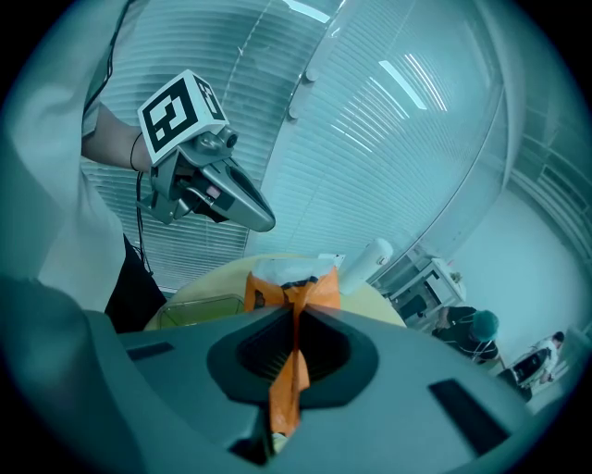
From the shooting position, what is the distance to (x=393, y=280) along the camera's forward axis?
148.6 centimetres

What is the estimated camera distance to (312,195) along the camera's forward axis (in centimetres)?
46.1

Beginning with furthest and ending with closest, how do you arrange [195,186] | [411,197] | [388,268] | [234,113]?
[388,268] → [411,197] → [234,113] → [195,186]

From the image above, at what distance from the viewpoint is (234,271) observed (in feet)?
1.10

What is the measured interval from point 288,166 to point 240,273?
32.4cm

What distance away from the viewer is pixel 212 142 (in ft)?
0.43

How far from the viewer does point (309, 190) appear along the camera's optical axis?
1.458 feet

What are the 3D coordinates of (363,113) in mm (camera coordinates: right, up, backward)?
(189, 344, -295)

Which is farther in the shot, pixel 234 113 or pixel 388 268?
pixel 388 268

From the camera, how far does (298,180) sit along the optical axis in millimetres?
412

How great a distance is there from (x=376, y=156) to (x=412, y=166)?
206 mm

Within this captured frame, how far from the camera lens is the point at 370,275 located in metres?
0.35

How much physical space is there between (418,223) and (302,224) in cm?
76.0

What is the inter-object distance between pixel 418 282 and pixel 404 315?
2.231 feet

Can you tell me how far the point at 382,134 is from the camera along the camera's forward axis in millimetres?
344

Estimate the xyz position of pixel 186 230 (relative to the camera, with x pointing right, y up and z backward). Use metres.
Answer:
(-0.405, 0.016, -0.438)

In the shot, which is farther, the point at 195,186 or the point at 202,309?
the point at 202,309
